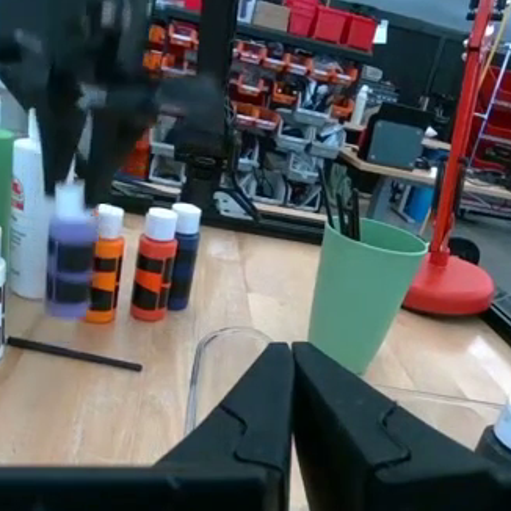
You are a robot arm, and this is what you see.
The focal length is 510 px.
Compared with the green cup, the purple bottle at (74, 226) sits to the left in the photo.
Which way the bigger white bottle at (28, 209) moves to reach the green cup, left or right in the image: right.
